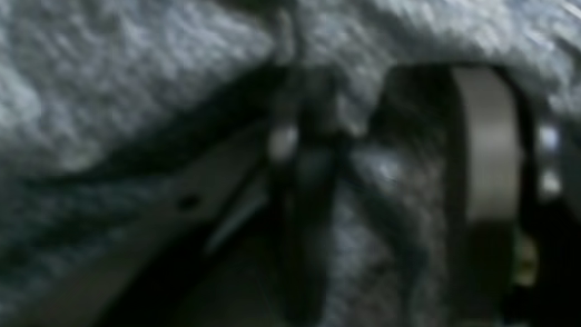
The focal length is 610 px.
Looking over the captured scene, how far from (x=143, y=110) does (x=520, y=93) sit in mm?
63

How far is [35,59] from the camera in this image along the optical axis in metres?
0.110

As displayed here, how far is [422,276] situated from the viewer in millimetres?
113

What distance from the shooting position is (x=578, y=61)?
0.099 metres

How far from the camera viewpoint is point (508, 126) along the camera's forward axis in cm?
8.6

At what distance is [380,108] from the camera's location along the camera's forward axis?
0.107 meters

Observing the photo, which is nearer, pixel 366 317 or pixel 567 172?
pixel 567 172

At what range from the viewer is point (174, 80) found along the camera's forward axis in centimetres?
10.8

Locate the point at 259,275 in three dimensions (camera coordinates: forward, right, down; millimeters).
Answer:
(97, -4, 17)

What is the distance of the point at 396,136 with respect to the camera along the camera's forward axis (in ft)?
0.356

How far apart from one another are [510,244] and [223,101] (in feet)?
0.177

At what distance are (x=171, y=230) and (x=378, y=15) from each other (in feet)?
0.156

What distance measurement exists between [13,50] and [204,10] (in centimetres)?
3.1

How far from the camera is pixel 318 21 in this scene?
10.2 centimetres

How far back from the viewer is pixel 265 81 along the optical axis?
0.352 feet

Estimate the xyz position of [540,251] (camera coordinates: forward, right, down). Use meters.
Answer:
(0.088, 0.038, 0.014)

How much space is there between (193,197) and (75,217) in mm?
32

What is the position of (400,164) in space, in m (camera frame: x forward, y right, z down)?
(0.109, 0.020, 0.000)

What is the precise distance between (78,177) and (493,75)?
71mm
